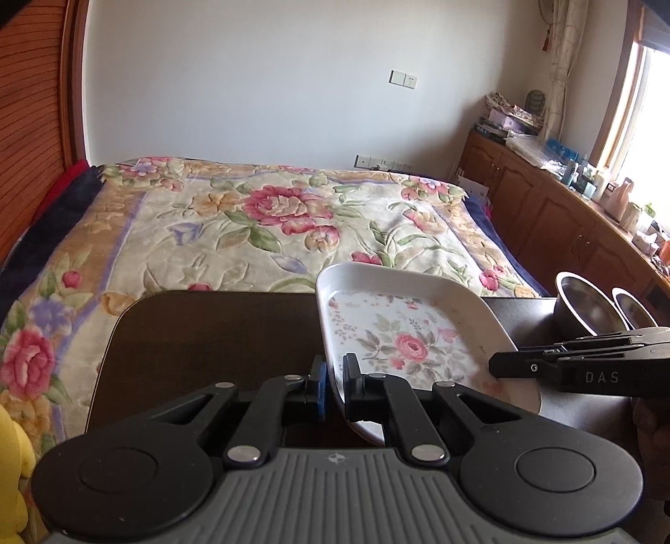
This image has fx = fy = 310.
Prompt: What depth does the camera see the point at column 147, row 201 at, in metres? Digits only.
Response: 0.725

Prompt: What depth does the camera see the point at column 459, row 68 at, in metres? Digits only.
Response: 1.504

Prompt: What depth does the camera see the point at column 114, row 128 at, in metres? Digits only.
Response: 1.290

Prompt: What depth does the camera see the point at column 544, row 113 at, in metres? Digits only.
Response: 1.464

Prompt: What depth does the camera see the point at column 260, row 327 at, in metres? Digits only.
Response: 0.219

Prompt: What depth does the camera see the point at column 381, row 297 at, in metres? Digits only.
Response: 0.237

